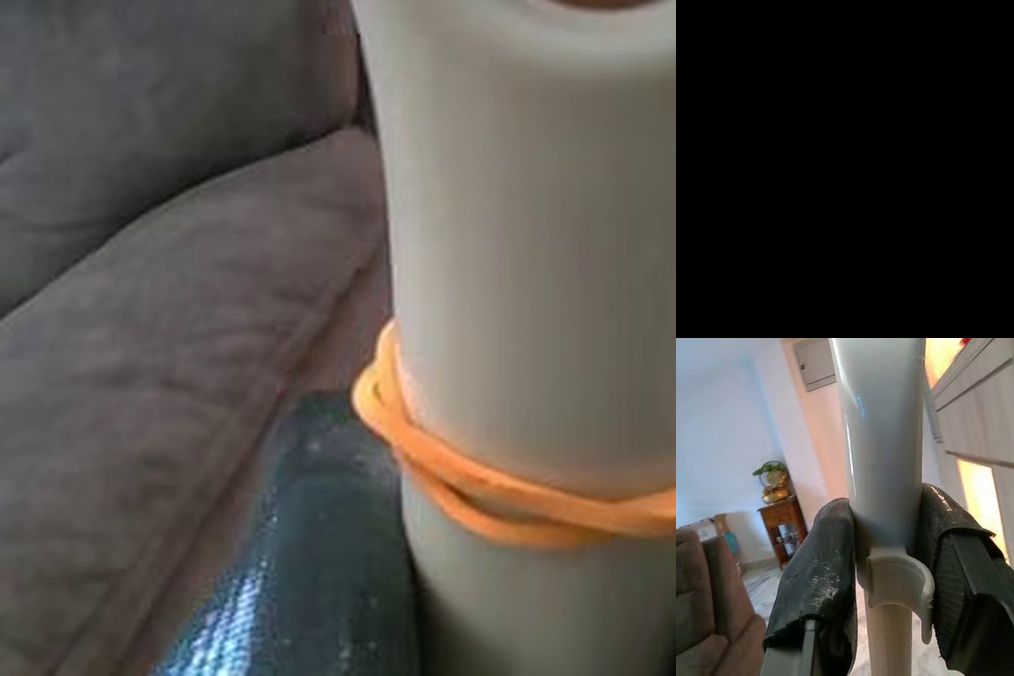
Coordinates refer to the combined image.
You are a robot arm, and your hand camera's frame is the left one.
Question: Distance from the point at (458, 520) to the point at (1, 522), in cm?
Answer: approx. 51.0 centimeters

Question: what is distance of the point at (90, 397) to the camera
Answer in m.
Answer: approx. 0.612 meters

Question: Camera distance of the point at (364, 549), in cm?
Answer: approx. 6.8 centimeters

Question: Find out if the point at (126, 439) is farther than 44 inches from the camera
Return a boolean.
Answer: false

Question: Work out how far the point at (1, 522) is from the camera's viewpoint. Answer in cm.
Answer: approx. 53.5 centimeters

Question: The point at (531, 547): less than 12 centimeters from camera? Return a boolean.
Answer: true

